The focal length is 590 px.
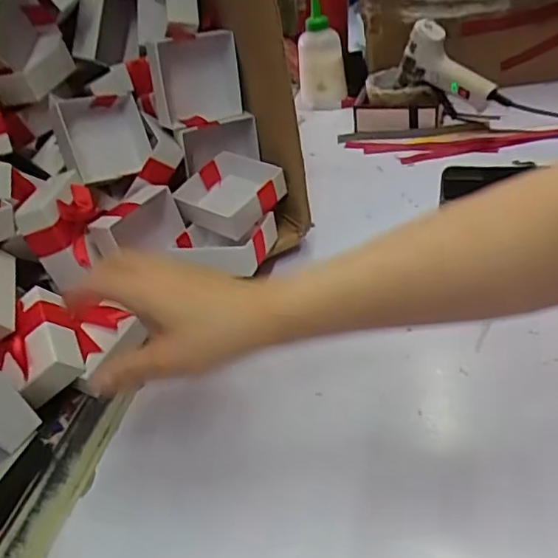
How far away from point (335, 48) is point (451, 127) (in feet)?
0.639

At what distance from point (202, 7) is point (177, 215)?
0.618 feet

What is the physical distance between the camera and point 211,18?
532 millimetres

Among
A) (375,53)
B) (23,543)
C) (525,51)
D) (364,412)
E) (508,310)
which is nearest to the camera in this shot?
(508,310)

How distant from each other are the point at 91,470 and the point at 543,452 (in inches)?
10.98

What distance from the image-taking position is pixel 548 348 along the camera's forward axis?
0.409 meters

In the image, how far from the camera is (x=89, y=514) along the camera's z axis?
0.350 metres

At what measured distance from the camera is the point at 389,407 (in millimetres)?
396

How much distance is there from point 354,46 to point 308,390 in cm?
78.1

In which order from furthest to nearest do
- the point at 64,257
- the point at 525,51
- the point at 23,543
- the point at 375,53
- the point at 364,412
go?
the point at 375,53
the point at 525,51
the point at 64,257
the point at 364,412
the point at 23,543

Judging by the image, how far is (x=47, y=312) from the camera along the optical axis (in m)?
0.422

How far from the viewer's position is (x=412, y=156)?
26.58 inches

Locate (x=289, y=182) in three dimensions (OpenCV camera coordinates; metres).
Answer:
(0.009, -0.083, 0.515)

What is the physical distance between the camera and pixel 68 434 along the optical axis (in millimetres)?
410

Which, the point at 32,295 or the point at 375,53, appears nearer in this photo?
the point at 32,295

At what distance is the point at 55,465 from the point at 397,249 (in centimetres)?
26.4

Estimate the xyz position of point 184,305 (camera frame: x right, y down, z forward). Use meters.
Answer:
(-0.050, 0.014, 0.314)

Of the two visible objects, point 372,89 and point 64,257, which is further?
point 372,89

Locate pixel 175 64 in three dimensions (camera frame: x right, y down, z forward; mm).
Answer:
(-86, -177, 490)

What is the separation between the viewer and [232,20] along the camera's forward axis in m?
0.504

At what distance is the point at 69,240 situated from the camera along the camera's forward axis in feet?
1.460

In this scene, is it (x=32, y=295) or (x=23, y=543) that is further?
(x=32, y=295)

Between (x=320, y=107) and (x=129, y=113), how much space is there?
34.8cm
